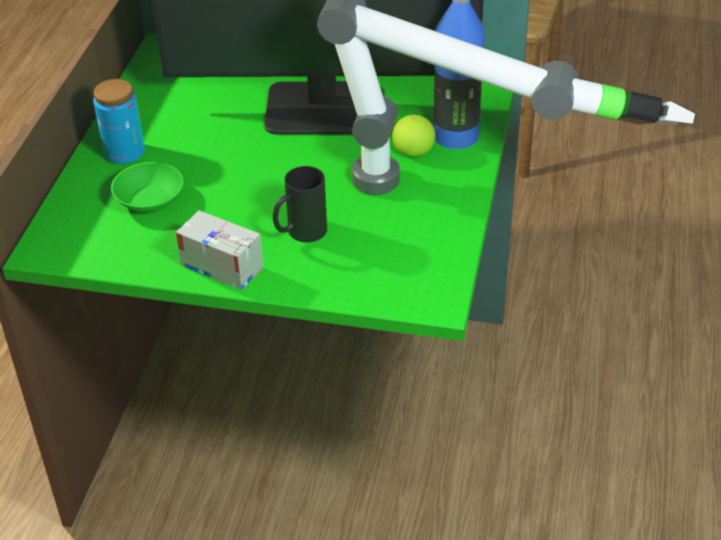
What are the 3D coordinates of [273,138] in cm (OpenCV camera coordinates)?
(-16.7, -25.2, 240.0)

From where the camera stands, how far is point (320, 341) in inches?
119.04

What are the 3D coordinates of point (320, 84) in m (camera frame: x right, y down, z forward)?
(-0.078, -0.361, 2.434)

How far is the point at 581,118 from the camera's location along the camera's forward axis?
3669 millimetres

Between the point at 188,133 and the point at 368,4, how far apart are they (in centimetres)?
42.9

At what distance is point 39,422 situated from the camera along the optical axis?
2408mm

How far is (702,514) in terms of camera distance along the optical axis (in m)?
2.631

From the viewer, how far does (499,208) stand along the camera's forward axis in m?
2.811

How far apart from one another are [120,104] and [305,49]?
14.39 inches

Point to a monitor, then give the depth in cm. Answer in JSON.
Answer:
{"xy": [283, 53], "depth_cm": 237.6}

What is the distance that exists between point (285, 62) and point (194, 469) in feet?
3.057

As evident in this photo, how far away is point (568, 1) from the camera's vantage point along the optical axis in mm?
4155

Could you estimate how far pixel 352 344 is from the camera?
118.67 inches

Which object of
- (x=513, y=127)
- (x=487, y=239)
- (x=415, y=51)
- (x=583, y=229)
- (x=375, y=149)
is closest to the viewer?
(x=415, y=51)

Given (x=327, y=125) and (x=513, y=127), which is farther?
(x=513, y=127)

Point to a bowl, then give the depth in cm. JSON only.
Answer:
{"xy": [147, 186], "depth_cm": 229.2}

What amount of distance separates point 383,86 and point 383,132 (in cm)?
37.2

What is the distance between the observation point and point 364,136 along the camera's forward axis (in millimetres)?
2188

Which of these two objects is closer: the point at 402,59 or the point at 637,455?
the point at 402,59
